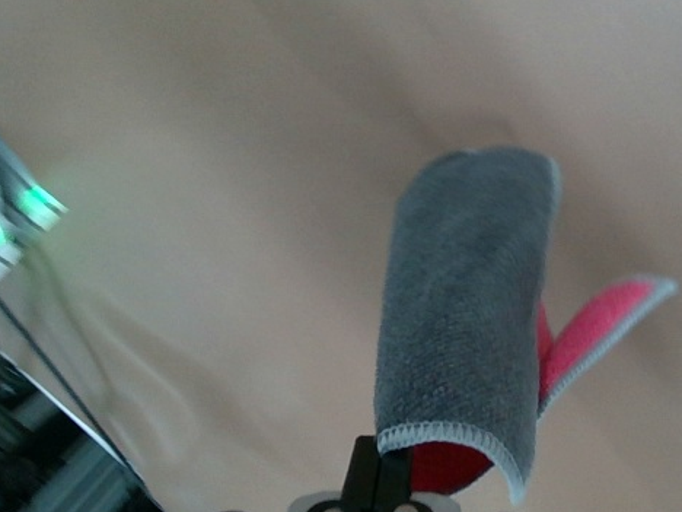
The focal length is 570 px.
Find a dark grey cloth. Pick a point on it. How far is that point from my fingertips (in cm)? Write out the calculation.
Where the fingertips would meet: pixel (383, 469), depth ≈ 16.4 cm
Dark grey cloth: pixel (458, 379), depth ≈ 15.8 cm
Forward = object depth - fingertip depth = 15.8 - 16.4 = -0.6 cm
Right of the fingertips ≈ 2.1 cm
Down from the fingertips ≈ -2.8 cm
Total distance = sqrt(forward^2 + right^2 + down^2) = sqrt((-0.6)^2 + 2.1^2 + (-2.8)^2) = 3.6 cm
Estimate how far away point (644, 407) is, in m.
0.56
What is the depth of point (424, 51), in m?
0.45
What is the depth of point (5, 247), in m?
0.63
